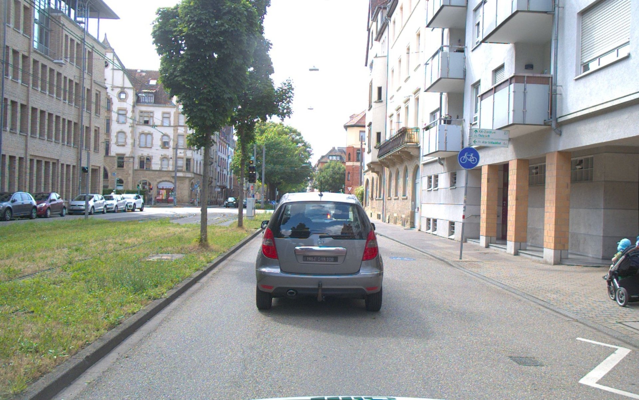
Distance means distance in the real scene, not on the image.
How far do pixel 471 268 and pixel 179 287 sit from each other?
7.67 meters

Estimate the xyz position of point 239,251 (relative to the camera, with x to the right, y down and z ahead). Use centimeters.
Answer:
(-250, 152, 1577)

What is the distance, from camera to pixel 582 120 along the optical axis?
1279 cm

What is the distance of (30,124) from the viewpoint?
38405 mm

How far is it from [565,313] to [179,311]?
18.8 feet

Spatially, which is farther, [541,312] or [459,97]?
[459,97]

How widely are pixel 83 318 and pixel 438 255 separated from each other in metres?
11.6

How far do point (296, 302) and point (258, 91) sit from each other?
15768 millimetres

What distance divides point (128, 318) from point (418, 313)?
12.5 feet

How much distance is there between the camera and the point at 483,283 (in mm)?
10904

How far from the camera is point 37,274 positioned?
957 cm

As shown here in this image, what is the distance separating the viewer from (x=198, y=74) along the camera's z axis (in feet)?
44.6

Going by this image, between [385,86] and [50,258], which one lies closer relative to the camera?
[50,258]

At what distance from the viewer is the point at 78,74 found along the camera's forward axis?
152 ft

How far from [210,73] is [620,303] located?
1032 cm

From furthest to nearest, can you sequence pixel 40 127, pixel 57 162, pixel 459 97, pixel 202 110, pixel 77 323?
pixel 57 162 > pixel 40 127 > pixel 459 97 > pixel 202 110 > pixel 77 323

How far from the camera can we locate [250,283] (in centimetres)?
963

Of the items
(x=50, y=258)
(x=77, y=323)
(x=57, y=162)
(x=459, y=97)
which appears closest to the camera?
(x=77, y=323)

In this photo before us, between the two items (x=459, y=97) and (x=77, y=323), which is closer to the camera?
(x=77, y=323)

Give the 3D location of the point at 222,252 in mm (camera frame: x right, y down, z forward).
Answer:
(-2664, 1387, 14045)

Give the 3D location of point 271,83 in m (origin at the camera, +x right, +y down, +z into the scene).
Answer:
(-2.39, -4.84, 24.21)

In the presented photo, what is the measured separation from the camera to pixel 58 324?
575cm

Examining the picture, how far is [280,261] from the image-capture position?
276 inches
